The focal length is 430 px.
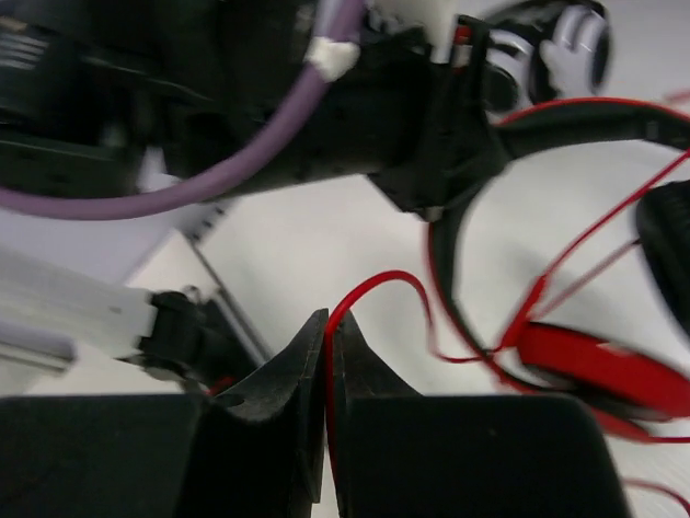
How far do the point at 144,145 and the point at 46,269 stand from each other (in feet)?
0.947

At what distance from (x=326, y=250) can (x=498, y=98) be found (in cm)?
26.4

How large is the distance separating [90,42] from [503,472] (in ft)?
0.534

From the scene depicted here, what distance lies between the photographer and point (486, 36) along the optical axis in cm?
18.5

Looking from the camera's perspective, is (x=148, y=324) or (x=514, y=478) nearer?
(x=514, y=478)

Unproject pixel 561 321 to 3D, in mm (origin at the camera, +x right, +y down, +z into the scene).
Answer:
(192, 55, 380)

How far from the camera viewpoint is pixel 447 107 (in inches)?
7.71

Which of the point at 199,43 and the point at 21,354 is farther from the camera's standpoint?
the point at 21,354

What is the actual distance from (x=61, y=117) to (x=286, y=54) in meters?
0.079

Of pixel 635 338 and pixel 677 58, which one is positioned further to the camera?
pixel 677 58

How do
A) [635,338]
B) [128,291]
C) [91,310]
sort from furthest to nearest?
[128,291] → [91,310] → [635,338]

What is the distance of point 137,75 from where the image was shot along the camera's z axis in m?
0.137

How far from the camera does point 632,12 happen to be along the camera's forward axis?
475 millimetres

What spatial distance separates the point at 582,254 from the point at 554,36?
20.4cm

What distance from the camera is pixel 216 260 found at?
0.648m

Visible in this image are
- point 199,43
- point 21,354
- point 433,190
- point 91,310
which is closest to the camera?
point 199,43

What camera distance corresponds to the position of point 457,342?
1.373ft

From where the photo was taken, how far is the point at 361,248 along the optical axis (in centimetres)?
52.4

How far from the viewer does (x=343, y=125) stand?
183 millimetres

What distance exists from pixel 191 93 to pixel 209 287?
0.509m

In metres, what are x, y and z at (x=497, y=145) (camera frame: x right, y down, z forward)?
(0.092, -0.068, 0.259)

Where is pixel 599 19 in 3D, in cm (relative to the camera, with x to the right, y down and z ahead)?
(23.4, -22.1, 39.3)

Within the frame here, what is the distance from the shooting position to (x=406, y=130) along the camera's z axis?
19.9cm
